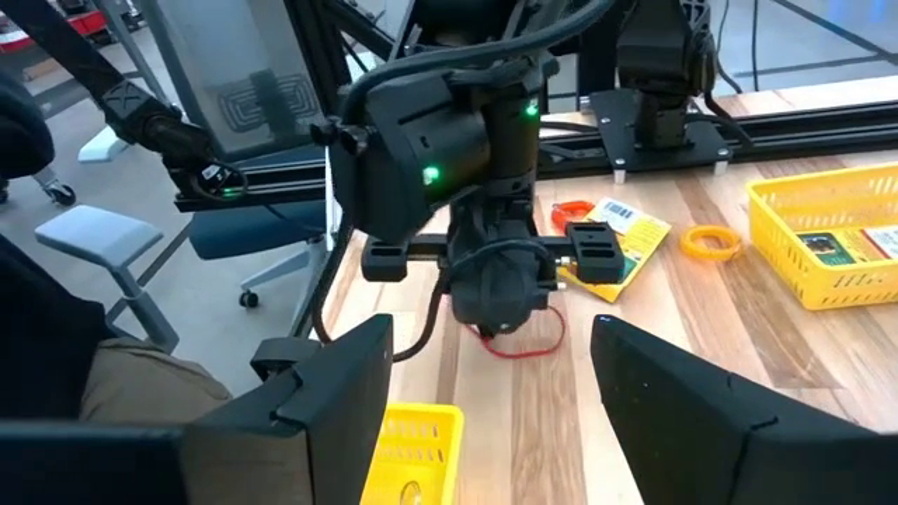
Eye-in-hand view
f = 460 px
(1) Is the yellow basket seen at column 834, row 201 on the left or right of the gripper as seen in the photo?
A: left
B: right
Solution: B: right
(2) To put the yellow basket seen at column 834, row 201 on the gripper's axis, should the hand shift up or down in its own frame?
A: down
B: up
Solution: A: down
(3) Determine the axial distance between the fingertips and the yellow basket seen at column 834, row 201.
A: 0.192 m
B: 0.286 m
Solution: B: 0.286 m
